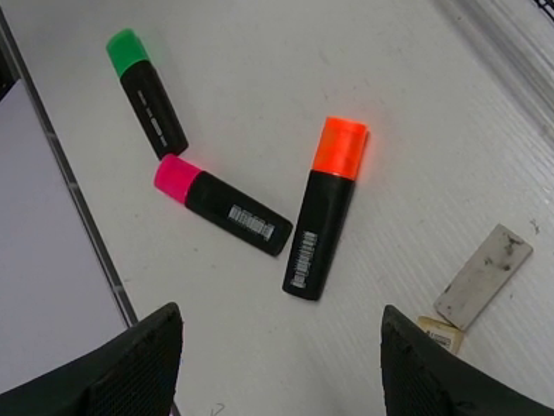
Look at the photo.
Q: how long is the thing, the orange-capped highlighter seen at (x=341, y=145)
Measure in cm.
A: approximately 10.3 cm
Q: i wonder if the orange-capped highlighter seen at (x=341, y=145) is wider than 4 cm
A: no
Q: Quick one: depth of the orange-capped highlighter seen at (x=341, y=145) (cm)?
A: approximately 31.3 cm
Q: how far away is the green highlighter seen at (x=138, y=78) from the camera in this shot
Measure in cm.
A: approximately 38.9 cm
